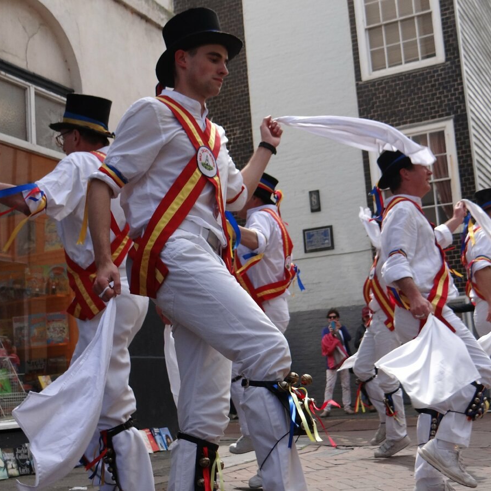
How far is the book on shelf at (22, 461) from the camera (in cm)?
705.9
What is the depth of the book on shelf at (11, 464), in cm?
691.8
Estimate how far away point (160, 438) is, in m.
8.52
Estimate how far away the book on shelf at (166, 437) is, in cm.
866.4
